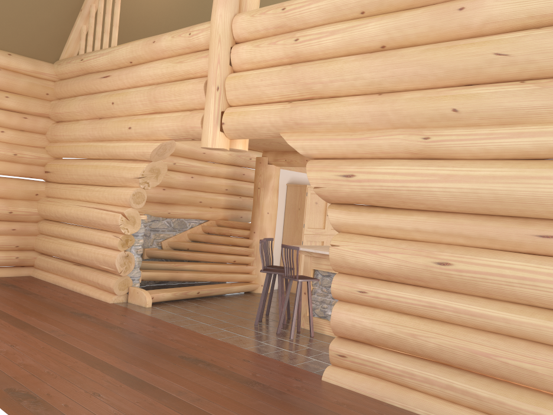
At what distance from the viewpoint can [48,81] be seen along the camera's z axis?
35.5ft

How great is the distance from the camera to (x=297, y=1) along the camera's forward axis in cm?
652

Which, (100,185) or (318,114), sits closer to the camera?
(318,114)

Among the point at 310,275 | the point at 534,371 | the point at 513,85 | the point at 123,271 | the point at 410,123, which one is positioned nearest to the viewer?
the point at 534,371

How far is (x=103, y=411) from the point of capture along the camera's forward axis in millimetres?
4413

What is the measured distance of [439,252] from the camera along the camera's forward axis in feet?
16.5

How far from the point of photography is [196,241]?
11582 mm

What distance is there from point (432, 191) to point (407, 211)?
0.46 meters

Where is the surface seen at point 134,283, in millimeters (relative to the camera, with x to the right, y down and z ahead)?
(-2481, 1318, 9133)

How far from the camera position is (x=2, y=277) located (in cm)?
1030

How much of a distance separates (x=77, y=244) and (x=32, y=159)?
2221 millimetres

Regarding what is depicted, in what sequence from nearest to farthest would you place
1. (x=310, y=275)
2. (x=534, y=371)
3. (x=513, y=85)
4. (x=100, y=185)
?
(x=534, y=371) → (x=513, y=85) → (x=310, y=275) → (x=100, y=185)

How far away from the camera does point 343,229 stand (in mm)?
5927

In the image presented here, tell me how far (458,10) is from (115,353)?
5204 mm

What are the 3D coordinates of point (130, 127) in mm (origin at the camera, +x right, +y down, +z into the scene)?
(-2436, -1326, 8743)

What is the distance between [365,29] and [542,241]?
2932 mm

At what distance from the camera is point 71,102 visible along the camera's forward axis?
1021 centimetres

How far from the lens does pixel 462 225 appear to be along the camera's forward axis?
4.98 m

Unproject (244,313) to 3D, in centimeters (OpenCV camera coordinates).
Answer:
(-54, 181, 890)

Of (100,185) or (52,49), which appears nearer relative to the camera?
(100,185)

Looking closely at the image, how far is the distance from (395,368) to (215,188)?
743 centimetres

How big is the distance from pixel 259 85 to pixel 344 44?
4.27 feet

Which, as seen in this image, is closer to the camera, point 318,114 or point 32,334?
point 318,114
